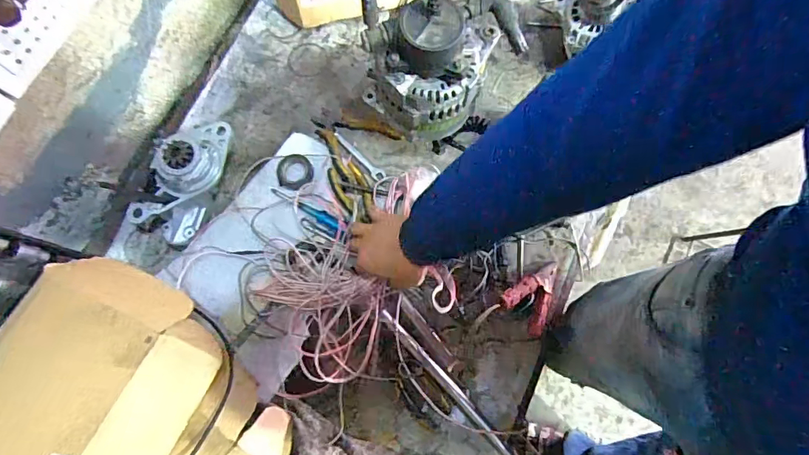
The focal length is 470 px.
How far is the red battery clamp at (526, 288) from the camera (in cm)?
68.7
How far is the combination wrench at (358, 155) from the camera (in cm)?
77.1
